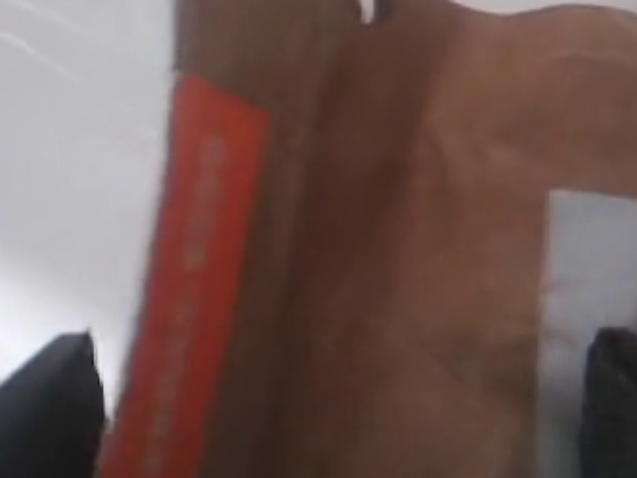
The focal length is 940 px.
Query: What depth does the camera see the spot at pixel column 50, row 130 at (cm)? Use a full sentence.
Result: In this image, the depth of the spot at pixel column 50, row 130 is roughly 56.6 cm.
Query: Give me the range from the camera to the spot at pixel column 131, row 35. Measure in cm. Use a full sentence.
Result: From where the picture was taken, the spot at pixel column 131, row 35 is about 58.3 cm away.
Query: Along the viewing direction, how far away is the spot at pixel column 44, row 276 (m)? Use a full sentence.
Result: The estimated depth of the spot at pixel column 44, row 276 from the camera is 0.565 m.
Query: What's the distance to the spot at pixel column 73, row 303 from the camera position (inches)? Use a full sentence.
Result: The depth of the spot at pixel column 73, row 303 is 22.5 in.
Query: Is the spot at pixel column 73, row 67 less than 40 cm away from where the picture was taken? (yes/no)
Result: No.
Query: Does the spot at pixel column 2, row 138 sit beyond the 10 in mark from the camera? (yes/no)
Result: Yes.
